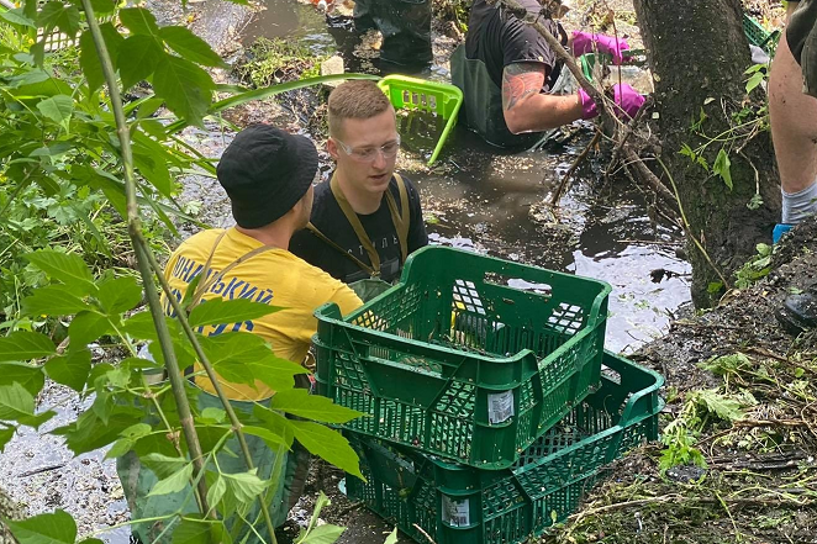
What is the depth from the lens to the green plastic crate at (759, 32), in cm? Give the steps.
Opposite edges: (742, 17), (778, 37)
Real size parallel to the image plane: about 17.2 cm
Size in the image = sqrt((778 - 742)^2 + (37 - 17)^2) = 41 px
Focal length: about 1140 px
Depth = focal length * real size / size in the image = 1140 * 17.2 / 41 = 478.2 cm
